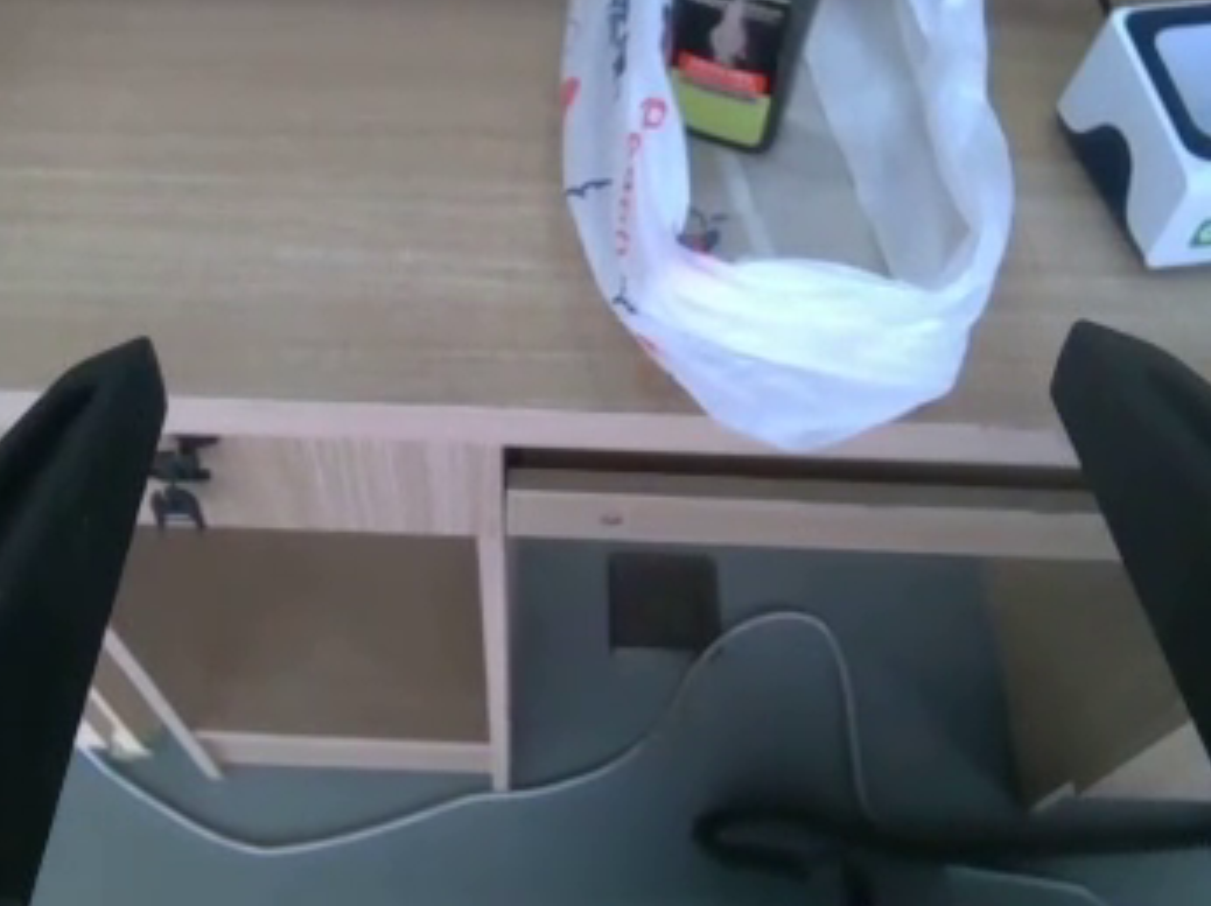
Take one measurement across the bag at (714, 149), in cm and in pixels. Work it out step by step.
Actual size ≈ 18.3 cm
Endpoints: (566, 174), (990, 104)
Apparent size = √((990 - 566)² + (174 - 104)²) = 430 px
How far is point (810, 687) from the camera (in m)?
1.102
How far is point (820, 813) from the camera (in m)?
1.035
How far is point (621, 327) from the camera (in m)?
0.495
